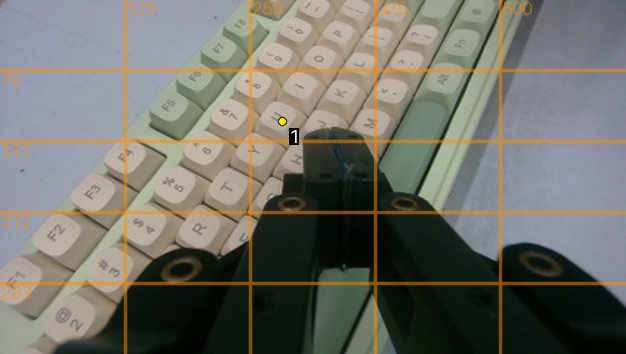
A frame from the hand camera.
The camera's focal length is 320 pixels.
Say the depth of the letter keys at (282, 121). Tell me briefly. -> Seen from the camera, the letter keys at (282, 121) lies at a depth of 139 mm.
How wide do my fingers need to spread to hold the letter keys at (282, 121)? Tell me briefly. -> The true width of the letter keys at (282, 121) is 17 mm.
